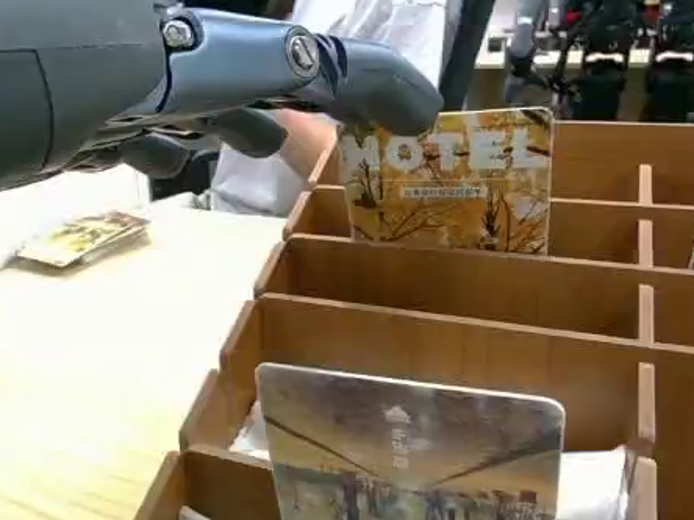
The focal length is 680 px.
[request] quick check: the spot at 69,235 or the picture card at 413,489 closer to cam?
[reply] The picture card at 413,489
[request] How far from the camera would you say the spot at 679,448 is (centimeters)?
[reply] 16.7 cm
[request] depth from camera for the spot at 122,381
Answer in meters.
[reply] 0.344 m
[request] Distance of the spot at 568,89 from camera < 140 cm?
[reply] No
